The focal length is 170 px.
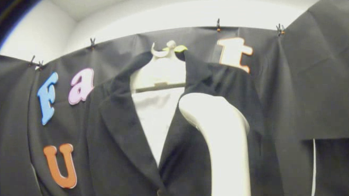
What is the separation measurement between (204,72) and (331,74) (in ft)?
1.759

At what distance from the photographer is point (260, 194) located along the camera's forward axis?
0.235m

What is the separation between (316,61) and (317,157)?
551mm

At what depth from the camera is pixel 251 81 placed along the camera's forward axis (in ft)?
1.171

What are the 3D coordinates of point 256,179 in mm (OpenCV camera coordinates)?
(138, 165, 243)

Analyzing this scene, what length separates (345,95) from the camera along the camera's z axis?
0.372 metres

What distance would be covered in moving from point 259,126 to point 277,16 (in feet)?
3.648

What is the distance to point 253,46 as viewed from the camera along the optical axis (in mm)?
910

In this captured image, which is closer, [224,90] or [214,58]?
[224,90]

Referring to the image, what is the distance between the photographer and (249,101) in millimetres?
323

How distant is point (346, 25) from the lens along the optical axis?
1.086 feet

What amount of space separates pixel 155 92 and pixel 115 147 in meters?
0.146

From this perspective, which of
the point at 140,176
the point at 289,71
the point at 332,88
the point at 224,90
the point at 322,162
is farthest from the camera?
the point at 289,71

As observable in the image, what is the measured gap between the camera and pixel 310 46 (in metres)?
0.575

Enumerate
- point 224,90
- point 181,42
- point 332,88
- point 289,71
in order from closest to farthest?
point 224,90 < point 332,88 < point 289,71 < point 181,42

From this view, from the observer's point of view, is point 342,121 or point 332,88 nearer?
point 342,121

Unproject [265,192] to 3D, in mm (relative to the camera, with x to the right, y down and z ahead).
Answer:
(169, 212, 248)

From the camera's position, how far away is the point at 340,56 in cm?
39.4

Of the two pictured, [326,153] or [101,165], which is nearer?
[101,165]

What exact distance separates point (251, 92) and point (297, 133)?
57.8cm

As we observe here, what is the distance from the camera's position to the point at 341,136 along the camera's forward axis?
1.208ft

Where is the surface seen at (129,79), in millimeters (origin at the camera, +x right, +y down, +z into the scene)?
(-109, -54, 392)

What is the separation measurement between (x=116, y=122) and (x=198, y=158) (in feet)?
0.585
